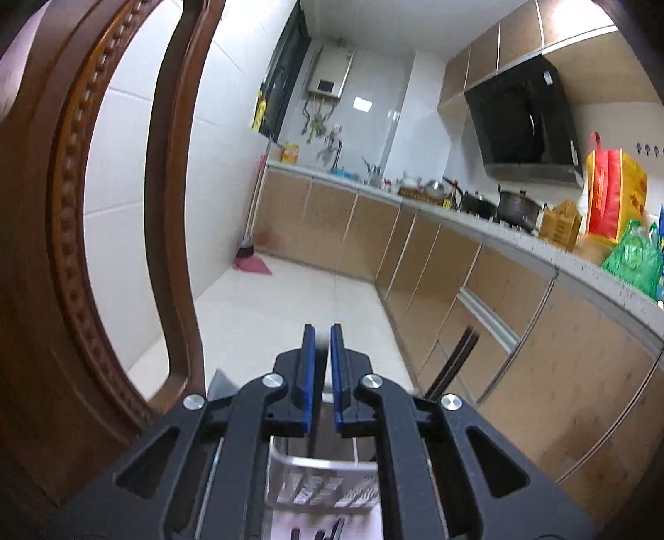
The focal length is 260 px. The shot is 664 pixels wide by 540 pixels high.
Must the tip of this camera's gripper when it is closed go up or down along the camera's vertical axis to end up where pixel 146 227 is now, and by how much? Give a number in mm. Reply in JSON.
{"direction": "up", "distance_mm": 71}

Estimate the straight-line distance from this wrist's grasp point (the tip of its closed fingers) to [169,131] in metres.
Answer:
0.201

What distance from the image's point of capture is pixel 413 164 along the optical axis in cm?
204.7

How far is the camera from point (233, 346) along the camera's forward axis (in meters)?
1.046

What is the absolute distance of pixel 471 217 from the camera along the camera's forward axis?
935mm

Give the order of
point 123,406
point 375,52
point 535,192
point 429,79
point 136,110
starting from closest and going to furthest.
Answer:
point 123,406, point 136,110, point 535,192, point 429,79, point 375,52

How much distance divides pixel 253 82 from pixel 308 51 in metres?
1.588

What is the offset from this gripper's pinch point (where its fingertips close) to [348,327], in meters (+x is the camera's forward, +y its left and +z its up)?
(1.344, -0.160, -0.313)

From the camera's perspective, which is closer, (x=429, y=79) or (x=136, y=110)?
(x=136, y=110)

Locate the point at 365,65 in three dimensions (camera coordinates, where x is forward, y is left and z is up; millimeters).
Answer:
(1999, -456, 2091)

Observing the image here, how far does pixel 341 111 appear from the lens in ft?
7.234

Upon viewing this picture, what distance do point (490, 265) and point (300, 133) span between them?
2.197m

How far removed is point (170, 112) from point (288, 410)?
0.231 meters

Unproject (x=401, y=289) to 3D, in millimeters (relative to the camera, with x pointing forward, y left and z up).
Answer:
(1592, -512, -140)

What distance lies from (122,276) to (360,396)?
81.5 centimetres

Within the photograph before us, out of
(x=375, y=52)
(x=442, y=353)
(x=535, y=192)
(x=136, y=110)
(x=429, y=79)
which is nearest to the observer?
(x=136, y=110)

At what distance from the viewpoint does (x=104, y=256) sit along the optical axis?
50.4 cm

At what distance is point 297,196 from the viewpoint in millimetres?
2016

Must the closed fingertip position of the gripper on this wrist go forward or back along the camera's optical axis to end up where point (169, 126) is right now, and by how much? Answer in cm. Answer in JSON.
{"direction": "forward", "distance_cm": 3.4}

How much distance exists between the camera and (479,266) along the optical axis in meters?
0.836

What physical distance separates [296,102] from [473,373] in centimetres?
263.2

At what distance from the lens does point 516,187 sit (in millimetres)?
1264

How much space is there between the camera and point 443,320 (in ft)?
3.276

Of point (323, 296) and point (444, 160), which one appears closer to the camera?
point (323, 296)

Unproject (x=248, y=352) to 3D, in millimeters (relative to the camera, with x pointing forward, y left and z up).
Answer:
(1038, 319, -369)

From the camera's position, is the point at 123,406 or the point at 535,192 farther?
the point at 535,192

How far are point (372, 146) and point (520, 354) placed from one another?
89.52 inches
